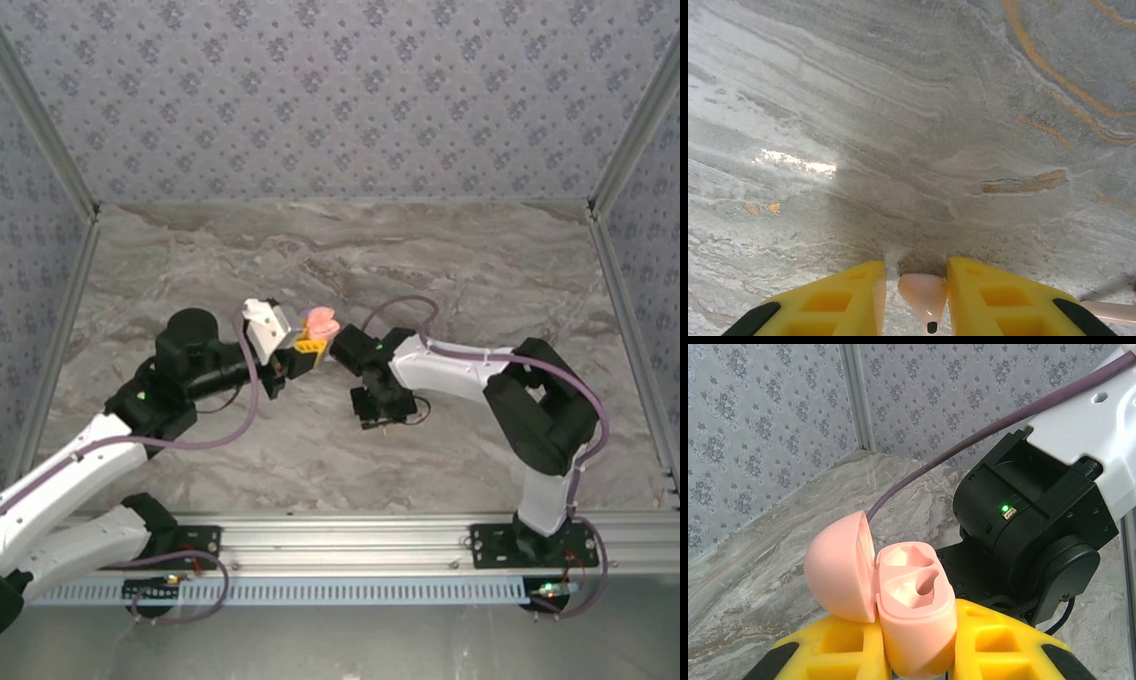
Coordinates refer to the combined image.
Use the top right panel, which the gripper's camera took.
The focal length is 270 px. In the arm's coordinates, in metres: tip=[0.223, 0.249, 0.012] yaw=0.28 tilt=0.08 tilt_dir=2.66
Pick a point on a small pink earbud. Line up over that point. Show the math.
Small pink earbud: at (923, 290)
Where the gripper would land: (916, 271)
Error right in the image ≈ 0.002 m
Error up in the image ≈ -0.004 m
Image right, in the arm's axes = (cos(yaw), sin(yaw)) = (cos(0.28), sin(0.28)) = (0.961, 0.276)
Image up, in the arm's axes = (-sin(yaw), cos(yaw)) = (-0.276, 0.961)
Move = error right × image right + error up × image up = 0.002 × (0.961, 0.276) + (-0.004) × (-0.276, 0.961) = (0.003, -0.003) m
Goal = tip + move = (0.223, 0.249) + (0.003, -0.003) = (0.226, 0.246) m
Length of the move = √(0.003² + (-0.003)²) = 0.004 m
Lined up before moving (within 0.02 m)? 0.004 < 0.02, so yes
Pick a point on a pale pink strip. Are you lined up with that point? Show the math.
Pale pink strip: at (1108, 311)
Where the gripper would land: (916, 271)
Error right in the image ≈ 0.065 m
Error up in the image ≈ -0.013 m
Image right, in the arm's axes = (cos(yaw), sin(yaw)) = (cos(0.28), sin(0.28)) = (0.961, 0.276)
Image up, in the arm's axes = (-sin(yaw), cos(yaw)) = (-0.276, 0.961)
Move = error right × image right + error up × image up = 0.065 × (0.961, 0.276) + (-0.013) × (-0.276, 0.961) = (0.066, 0.005) m
Goal = tip + move = (0.223, 0.249) + (0.066, 0.005) = (0.289, 0.254) m
Length of the move = √(0.066² + 0.005²) = 0.066 m
Lined up (within 0.02 m)? 0.066 ≥ 0.02, so no
